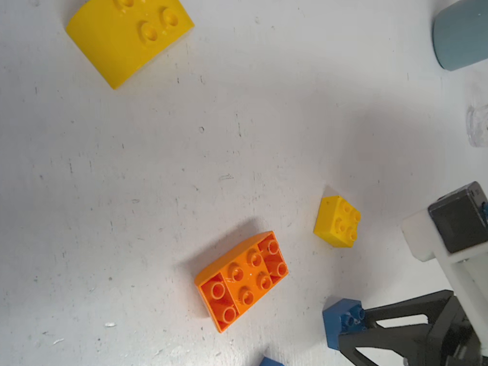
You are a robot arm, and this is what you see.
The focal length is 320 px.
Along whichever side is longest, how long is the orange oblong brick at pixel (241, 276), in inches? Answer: 2.5 in
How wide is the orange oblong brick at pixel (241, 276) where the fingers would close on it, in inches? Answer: 1.4 in
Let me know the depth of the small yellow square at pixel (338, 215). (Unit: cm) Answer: 26.9 cm
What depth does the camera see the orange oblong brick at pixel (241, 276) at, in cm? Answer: 20.5 cm
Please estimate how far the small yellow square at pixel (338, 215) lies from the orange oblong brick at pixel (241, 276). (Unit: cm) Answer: 10.6 cm
